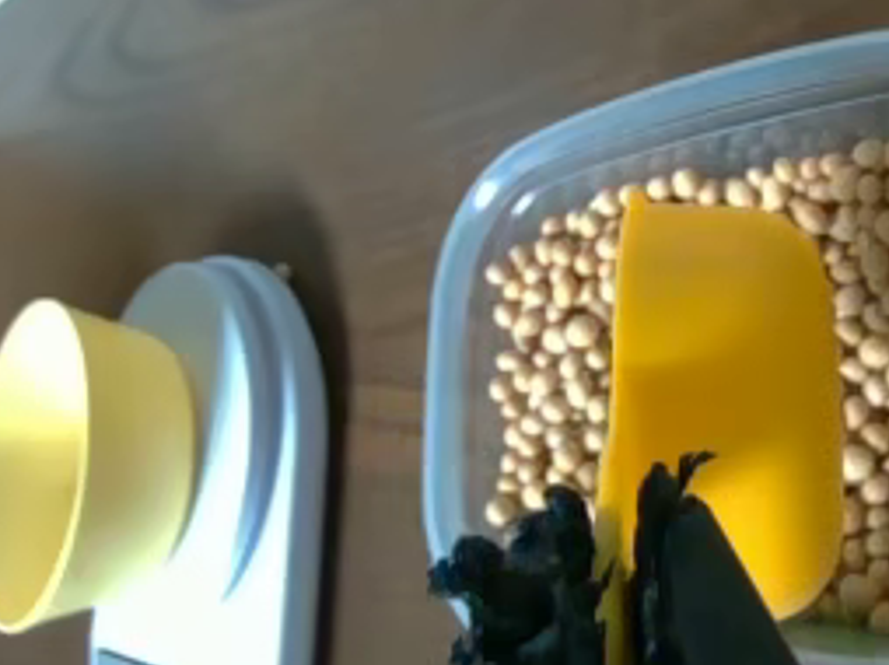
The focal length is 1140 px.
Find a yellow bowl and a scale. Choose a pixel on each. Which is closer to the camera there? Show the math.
Yellow bowl: at (47, 477), depth ≈ 46.8 cm
Scale: at (201, 635), depth ≈ 42.3 cm
Depths: 42.3 < 46.8
Closer to the camera: scale
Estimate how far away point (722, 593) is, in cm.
7.6
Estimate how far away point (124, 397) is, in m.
0.397
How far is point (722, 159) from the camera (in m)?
0.242
